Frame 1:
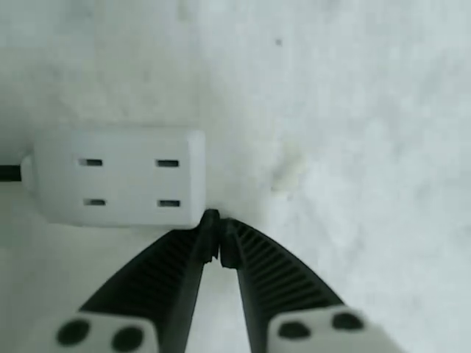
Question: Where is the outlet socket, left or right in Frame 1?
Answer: left

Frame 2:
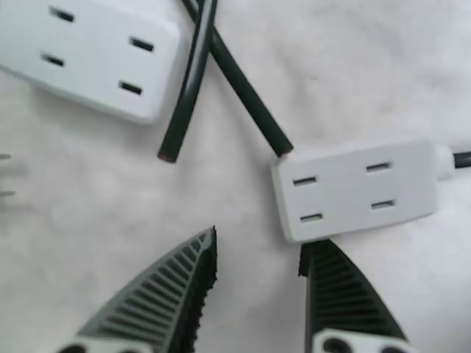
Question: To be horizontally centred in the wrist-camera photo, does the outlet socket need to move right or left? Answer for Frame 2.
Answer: left

